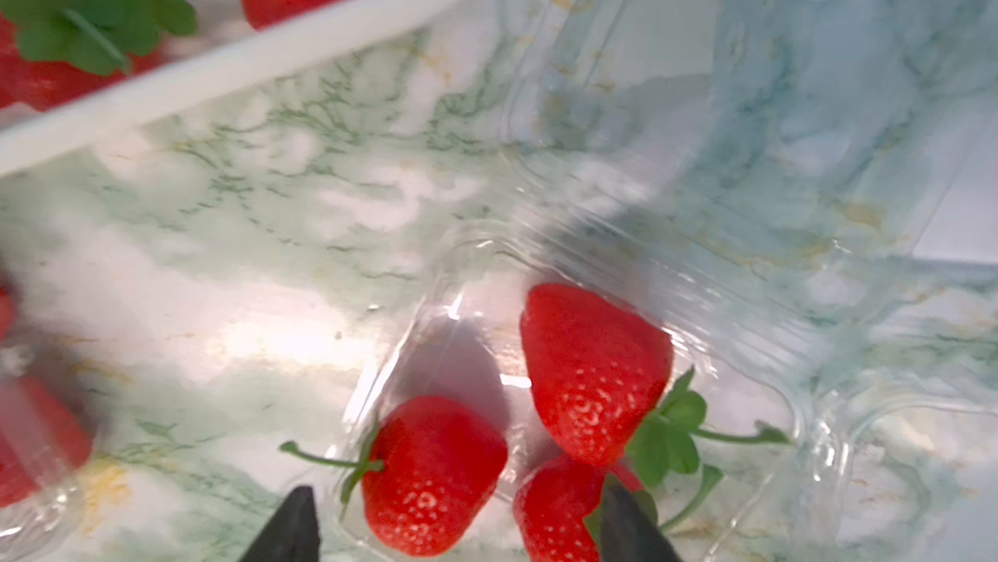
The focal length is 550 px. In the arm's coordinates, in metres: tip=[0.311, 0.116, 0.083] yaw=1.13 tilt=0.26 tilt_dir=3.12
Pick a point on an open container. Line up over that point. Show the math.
Open container: at (455, 347)
Spot straight below the gripper: (465, 328)
Gap right in the picture ~ -0.003 m
Gap up in the picture ~ -0.006 m
Picture right, in the arm's axes = (cos(yaw), sin(yaw)) = (cos(1.13), sin(1.13)) = (0.427, 0.904)
Picture up, in the arm's axes = (-sin(yaw), cos(yaw)) = (-0.904, 0.427)
Move = gap right * picture right + gap up * picture up = -0.003 * (0.427, 0.904) + (-0.006) * (-0.904, 0.427) = (0.004, -0.005) m
Goal = tip + move = (0.311, 0.116) + (0.004, -0.005) = (0.315, 0.111) m
Distance to move = sqrt(0.004**2 + (-0.005)**2) = 0.006 m
Already lined up (within 0.02 m)? 0.006 < 0.02, so yes
